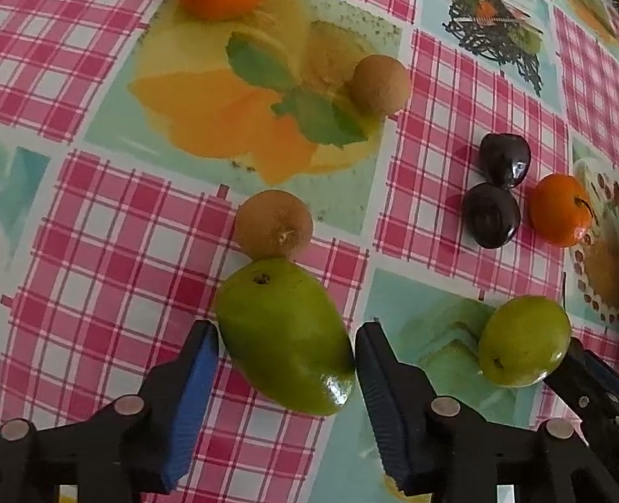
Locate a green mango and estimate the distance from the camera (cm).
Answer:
(286,345), 10.2 cm

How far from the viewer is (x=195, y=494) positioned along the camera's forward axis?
0.12 metres

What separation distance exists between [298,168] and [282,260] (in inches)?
1.75

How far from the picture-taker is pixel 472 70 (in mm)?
183

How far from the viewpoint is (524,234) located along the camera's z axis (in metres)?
0.18

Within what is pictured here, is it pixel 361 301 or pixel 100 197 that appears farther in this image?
pixel 361 301

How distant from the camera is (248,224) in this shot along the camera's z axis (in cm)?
12.1

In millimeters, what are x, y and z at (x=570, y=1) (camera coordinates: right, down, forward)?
(236, -212, 239)

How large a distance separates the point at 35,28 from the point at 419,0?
195 mm

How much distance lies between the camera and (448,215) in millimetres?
165

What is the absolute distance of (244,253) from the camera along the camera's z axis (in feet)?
0.41

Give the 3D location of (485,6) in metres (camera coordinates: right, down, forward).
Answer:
(0.116, -0.153, 0.198)

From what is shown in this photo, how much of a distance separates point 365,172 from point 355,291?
4.7 cm

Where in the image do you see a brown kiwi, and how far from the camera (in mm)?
(273, 224), 121 mm

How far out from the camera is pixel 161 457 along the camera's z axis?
0.205 feet

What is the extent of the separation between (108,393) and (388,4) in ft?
0.70

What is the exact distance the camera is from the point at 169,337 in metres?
0.12

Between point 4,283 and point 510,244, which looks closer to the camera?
point 4,283

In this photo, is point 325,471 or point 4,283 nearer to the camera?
point 4,283
